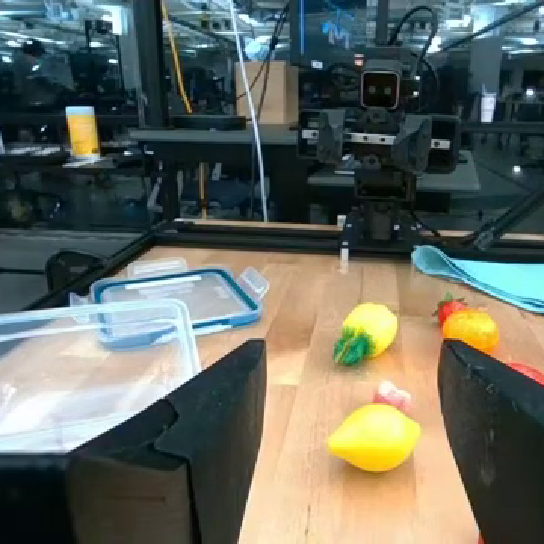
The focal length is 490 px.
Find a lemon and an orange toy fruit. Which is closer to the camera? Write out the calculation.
Lemon: at (372, 440), depth ≈ 31.4 cm
Orange toy fruit: at (469, 327), depth ≈ 46.7 cm
Compare the depths: 31.4 < 46.7
Answer: lemon
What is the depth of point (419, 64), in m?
0.588
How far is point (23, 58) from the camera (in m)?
3.378
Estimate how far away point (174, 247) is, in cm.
78.8
